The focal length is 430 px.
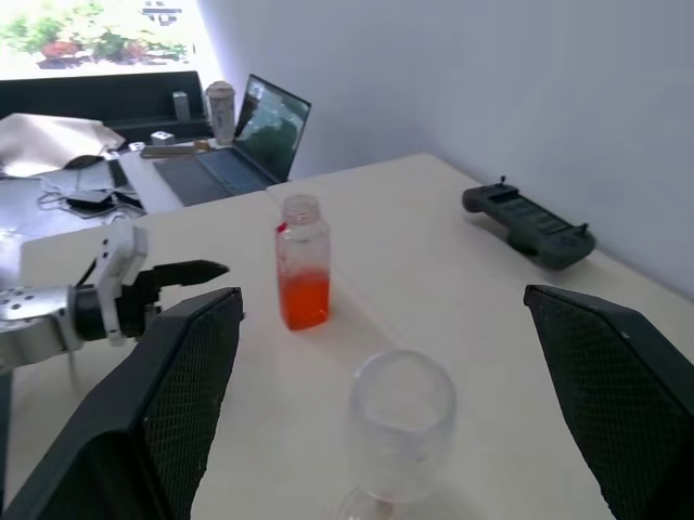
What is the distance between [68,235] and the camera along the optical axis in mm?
641

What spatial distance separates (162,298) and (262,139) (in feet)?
2.430

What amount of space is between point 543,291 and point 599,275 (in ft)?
1.998

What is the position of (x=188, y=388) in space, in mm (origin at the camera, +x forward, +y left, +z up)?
(71, 26, -21)

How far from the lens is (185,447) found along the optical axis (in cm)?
6.9

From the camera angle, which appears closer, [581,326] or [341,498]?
[581,326]

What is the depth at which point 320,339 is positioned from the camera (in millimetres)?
497

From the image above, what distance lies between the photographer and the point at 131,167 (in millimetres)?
1189

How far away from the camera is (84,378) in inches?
16.74

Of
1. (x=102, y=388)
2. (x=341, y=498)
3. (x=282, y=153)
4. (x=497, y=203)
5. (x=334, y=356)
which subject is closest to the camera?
(x=102, y=388)

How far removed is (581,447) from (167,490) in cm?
7.4

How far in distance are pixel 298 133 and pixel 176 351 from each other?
1.044 metres

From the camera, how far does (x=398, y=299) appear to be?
55.8 centimetres

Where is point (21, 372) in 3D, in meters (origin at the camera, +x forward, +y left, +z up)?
(0.426, 0.326, -0.113)

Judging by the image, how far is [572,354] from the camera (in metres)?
0.085

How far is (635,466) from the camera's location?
6.7cm

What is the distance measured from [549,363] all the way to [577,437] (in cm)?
1.7

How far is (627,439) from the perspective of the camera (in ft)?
0.226

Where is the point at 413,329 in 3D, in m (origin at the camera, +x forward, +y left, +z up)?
(0.516, -0.083, -0.084)

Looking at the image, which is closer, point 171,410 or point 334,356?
point 171,410

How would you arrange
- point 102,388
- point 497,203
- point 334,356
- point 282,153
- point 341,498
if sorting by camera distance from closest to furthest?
1. point 102,388
2. point 341,498
3. point 334,356
4. point 497,203
5. point 282,153

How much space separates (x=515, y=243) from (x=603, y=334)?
0.623 m

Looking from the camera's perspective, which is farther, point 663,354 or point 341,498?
point 341,498
